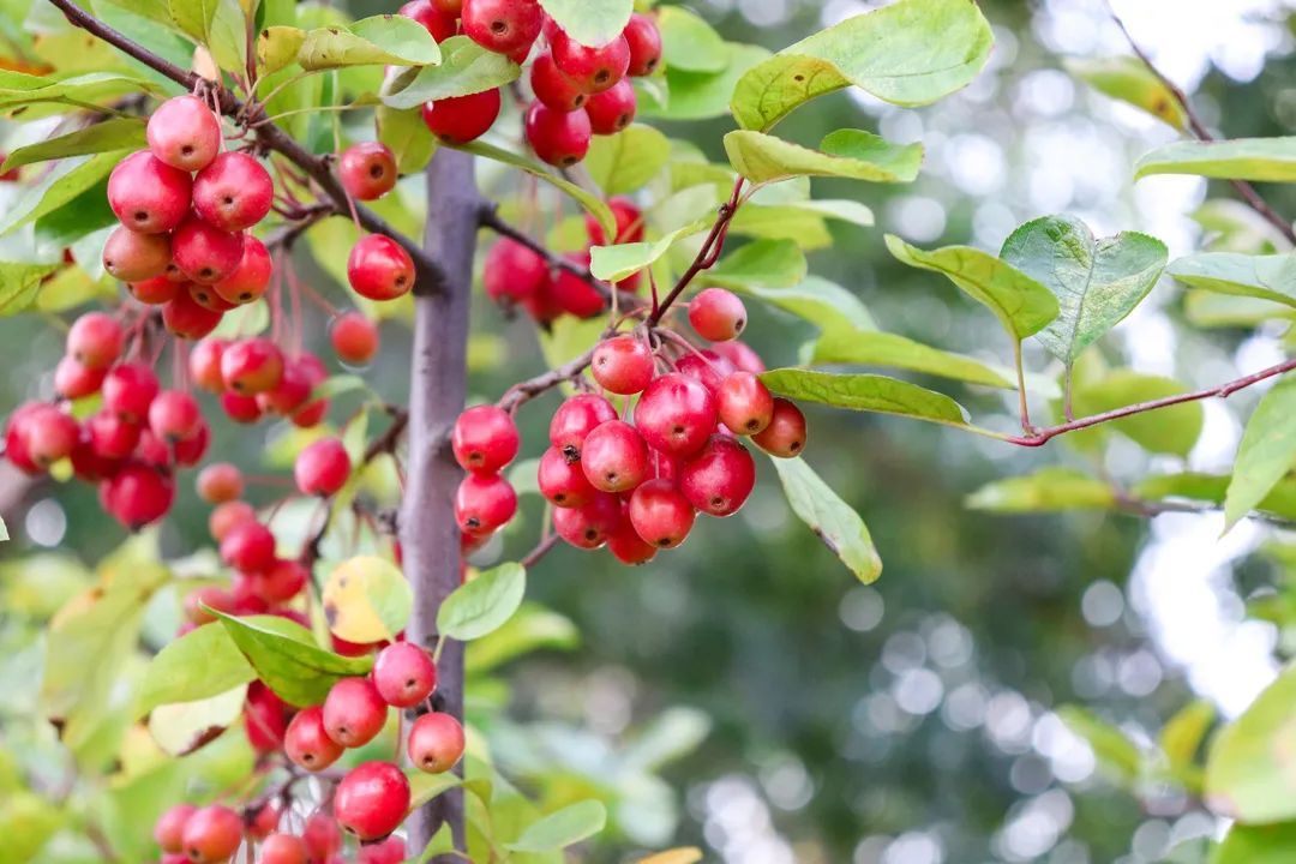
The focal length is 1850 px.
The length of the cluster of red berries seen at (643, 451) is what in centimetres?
6.3
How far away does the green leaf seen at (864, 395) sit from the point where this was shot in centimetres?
33.3
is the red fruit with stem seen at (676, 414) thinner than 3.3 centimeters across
yep
